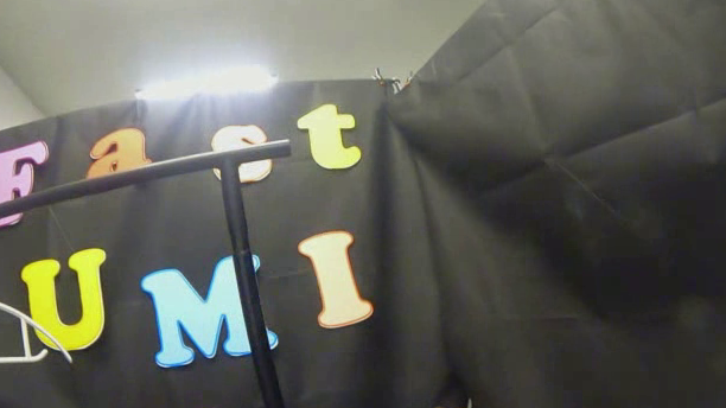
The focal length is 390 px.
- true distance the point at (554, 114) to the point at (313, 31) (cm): 212.8
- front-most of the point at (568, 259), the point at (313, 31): point at (568, 259)
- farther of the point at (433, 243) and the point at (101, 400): point at (433, 243)
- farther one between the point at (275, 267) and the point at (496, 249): point at (275, 267)
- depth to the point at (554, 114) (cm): 63.4
